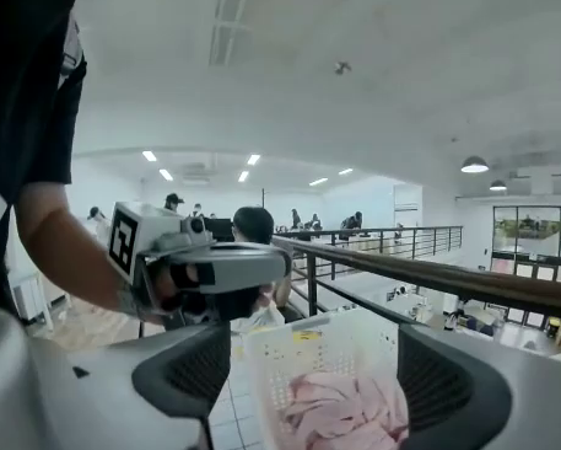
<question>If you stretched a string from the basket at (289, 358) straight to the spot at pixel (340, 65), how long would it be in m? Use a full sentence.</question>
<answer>The real-world distance between the basket at (289, 358) and the spot at pixel (340, 65) is approximately 2.48 meters.</answer>
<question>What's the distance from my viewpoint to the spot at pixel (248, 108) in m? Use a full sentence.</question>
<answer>The range from the camera to the spot at pixel (248, 108) is 2.40 meters.</answer>
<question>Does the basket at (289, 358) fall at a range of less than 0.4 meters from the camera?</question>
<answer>yes</answer>
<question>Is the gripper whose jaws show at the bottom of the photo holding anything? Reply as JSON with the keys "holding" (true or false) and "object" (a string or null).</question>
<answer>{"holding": false, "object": null}</answer>
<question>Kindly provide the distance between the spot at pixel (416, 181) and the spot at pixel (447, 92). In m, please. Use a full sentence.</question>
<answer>The distance from the spot at pixel (416, 181) to the spot at pixel (447, 92) is 2.02 meters.</answer>
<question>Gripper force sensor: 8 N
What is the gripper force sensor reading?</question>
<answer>8 N</answer>
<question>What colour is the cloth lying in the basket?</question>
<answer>The cloth is pink.</answer>
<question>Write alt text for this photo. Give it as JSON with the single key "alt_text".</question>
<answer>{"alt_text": "A wide-angle gripper view of a basket with pink cloth in it, beside a railing on an upper floor of a bright white room, with a person's arm and another handheld device on the left."}</answer>
